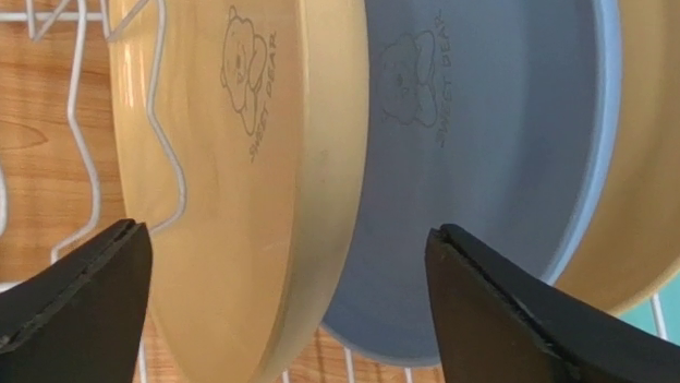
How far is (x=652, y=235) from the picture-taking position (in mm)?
226

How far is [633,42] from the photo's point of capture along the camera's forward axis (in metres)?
0.232

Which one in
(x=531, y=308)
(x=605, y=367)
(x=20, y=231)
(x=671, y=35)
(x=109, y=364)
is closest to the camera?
(x=605, y=367)

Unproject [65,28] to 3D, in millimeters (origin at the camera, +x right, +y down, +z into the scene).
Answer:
(-125, -74, 308)

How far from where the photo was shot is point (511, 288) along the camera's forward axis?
4.07 inches

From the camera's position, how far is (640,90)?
0.231 m

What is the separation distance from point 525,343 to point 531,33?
11.8 centimetres

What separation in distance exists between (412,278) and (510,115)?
2.47 inches

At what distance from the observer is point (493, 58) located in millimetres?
197

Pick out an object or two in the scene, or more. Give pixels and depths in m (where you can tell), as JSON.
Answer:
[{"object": "blue plate", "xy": [482, 93], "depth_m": 0.201}, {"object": "tan plate", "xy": [229, 93]}]

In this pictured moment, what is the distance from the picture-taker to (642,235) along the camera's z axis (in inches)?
9.03

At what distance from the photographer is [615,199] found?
0.781ft

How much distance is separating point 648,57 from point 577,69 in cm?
7.2

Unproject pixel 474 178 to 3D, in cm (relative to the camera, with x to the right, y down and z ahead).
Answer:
(3.8, -0.4, 20.5)

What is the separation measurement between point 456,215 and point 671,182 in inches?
2.72

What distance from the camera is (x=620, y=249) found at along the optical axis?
0.771 feet

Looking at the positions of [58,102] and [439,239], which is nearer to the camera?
[439,239]

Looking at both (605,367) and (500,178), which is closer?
(605,367)
